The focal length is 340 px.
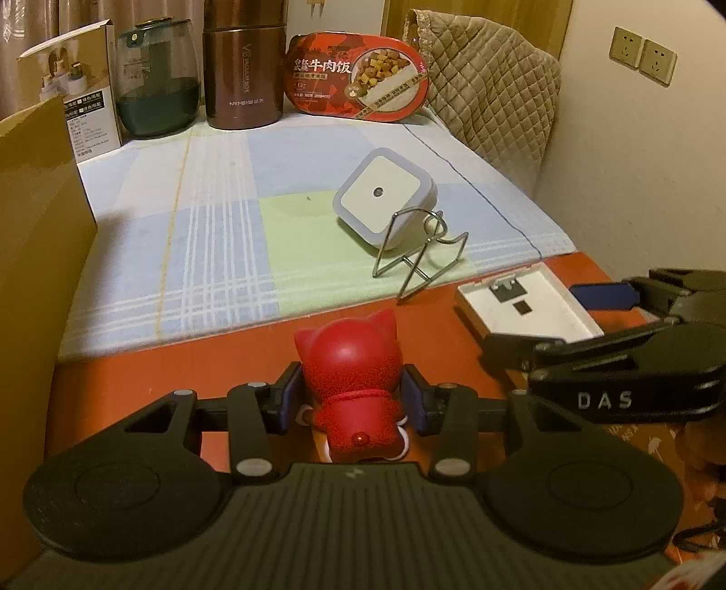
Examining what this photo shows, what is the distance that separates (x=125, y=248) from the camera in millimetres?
223

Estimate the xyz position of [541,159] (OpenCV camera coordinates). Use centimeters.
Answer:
(46.0, -31.7, 70.1)

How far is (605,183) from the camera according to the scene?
611mm

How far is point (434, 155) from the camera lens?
0.385m

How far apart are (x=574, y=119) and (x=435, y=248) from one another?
2.374 ft

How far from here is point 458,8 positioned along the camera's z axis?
451 mm

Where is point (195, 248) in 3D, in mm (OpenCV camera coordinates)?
(-118, -30, 231)

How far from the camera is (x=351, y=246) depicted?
249mm

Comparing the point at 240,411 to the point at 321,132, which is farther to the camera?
the point at 321,132

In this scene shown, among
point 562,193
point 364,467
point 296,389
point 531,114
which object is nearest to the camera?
point 364,467

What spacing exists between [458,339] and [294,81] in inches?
16.47

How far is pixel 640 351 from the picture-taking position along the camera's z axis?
0.089 m

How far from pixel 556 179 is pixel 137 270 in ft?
2.990

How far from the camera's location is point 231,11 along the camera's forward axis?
284 mm

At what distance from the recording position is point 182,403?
0.275ft

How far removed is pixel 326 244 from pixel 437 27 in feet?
1.535

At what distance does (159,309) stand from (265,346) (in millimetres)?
76

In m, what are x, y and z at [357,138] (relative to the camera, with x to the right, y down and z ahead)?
(0.003, -0.187, 0.394)

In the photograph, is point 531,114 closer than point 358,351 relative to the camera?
No

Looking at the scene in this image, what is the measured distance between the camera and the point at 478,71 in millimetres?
504

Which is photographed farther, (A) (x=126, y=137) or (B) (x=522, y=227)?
(A) (x=126, y=137)

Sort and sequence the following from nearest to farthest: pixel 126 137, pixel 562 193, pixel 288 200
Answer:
1. pixel 288 200
2. pixel 126 137
3. pixel 562 193

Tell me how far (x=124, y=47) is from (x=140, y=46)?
25 millimetres
